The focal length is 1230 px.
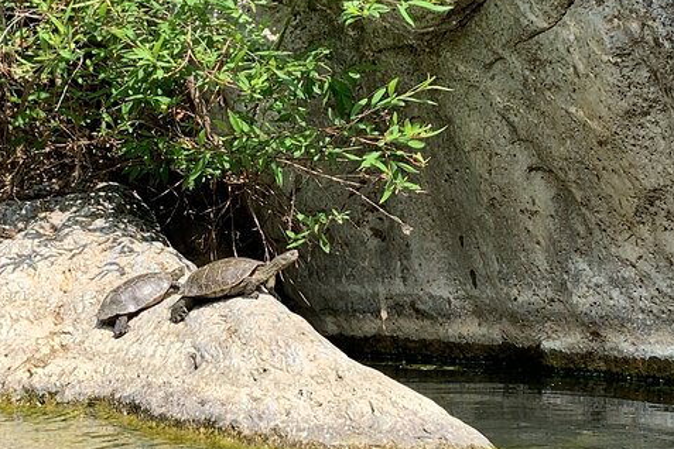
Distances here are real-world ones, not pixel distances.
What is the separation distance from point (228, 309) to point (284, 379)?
797 mm

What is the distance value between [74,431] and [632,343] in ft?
11.0

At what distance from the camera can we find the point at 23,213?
24.7 feet

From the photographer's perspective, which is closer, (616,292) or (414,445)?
(414,445)

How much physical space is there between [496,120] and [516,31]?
1.93 ft

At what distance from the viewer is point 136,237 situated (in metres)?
7.36

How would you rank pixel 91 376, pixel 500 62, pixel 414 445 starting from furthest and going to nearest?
pixel 500 62
pixel 91 376
pixel 414 445

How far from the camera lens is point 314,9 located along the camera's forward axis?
7979 millimetres

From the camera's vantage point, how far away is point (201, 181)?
8095 millimetres

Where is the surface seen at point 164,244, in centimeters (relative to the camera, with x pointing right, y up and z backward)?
(-104, -12, -742)

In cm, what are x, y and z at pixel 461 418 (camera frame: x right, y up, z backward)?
(63, -99, -627)

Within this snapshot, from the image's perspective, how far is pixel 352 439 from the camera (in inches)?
203

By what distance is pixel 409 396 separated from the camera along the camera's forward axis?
5416mm

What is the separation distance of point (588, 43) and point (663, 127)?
628 millimetres

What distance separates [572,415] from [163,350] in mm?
2149

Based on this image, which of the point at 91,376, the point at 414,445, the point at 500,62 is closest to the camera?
the point at 414,445

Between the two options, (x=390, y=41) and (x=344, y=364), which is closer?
(x=344, y=364)

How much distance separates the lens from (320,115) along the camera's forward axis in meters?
8.12

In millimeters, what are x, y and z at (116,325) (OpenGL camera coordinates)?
(-1151, -528, -6390)

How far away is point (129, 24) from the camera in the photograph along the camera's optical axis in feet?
22.6

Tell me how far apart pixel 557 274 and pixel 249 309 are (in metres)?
2.24

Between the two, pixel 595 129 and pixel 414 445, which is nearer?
pixel 414 445

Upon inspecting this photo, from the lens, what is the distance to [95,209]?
7.59m
